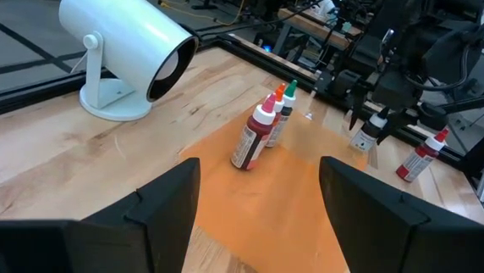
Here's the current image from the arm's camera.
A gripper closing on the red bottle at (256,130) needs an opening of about 0.037 m.
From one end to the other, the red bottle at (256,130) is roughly 0.117 m.
